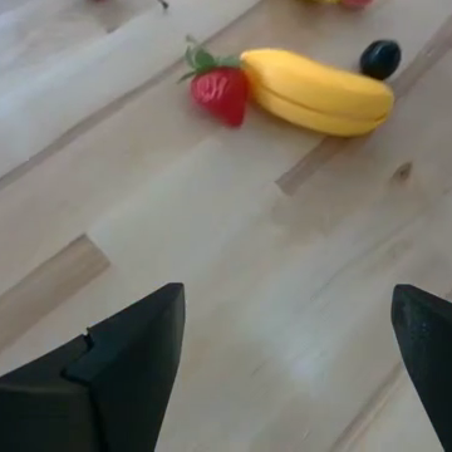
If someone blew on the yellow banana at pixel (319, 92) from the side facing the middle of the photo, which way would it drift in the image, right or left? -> right
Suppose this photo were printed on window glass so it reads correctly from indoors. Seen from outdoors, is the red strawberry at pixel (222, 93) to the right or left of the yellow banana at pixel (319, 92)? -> right
